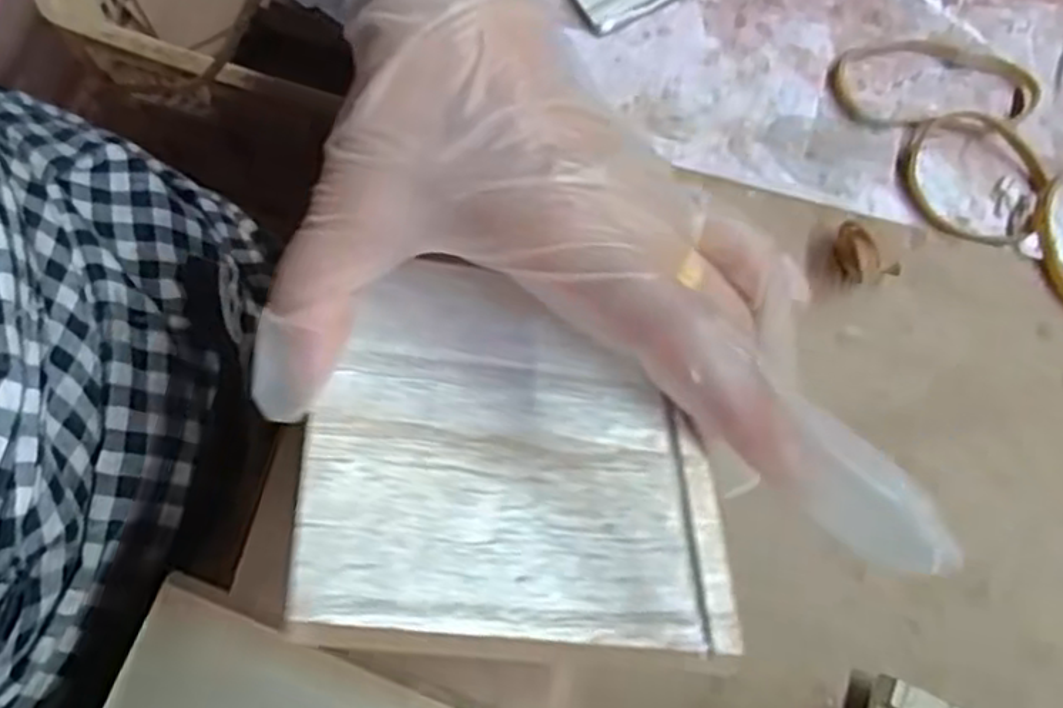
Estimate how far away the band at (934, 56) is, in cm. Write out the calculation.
Opposite edges: (826, 88), (1035, 77)
Actual span ≈ 7.9 cm
Apparent span = √((1035 - 826)² + (88 - 77)²) = 209 px
Focal length ≈ 870 px
Depth = focal length × actual span / apparent span = 870 × 7.9 / 209 = 32.9 cm
